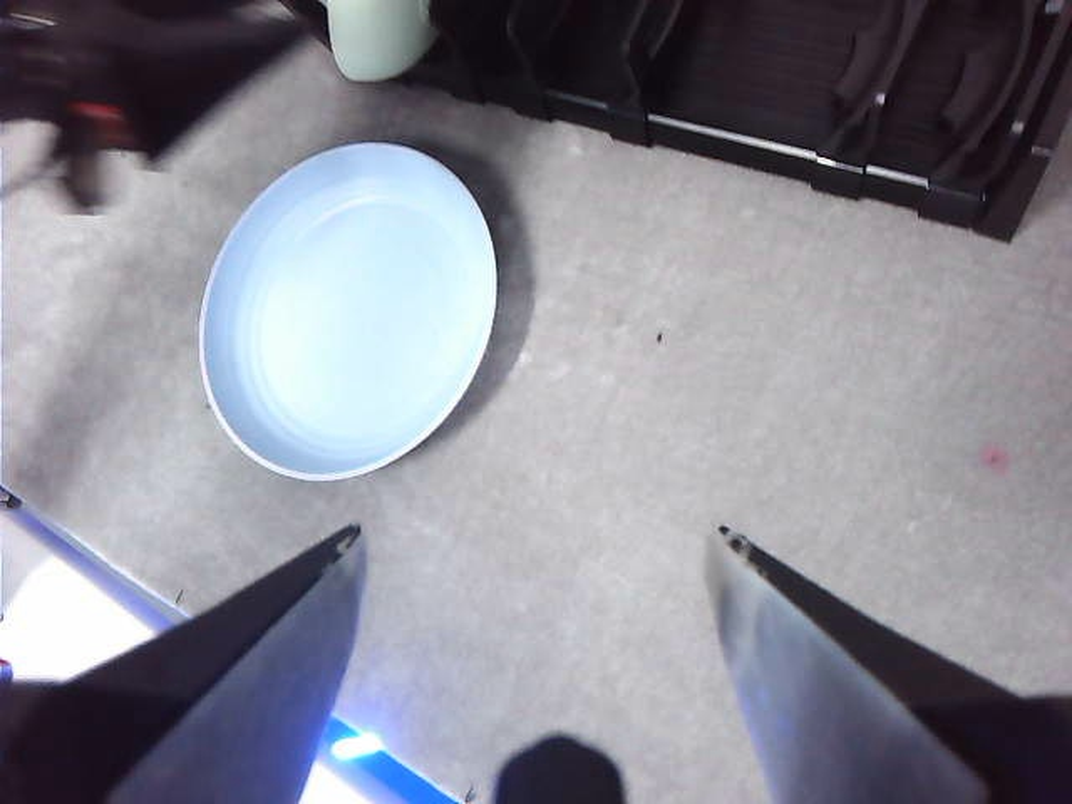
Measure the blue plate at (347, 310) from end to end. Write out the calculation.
Real size ~ 20.1 cm
Opposite edges: (270, 467), (425, 156)
Size in pixels = sqrt((425 - 270)**2 + (467 - 156)**2) = 347 px
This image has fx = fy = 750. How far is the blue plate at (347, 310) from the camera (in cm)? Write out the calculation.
Distance = focal length * real size / size in pixels = 750 * 20.1 / 347 = 43.4 cm
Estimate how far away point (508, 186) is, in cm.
44.3
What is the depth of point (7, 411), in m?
0.551
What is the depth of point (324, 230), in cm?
48.0
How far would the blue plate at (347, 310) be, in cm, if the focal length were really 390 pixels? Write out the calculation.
Distance = focal length * real size / size in pixels = 390 * 20.1 / 347 = 22.6 cm
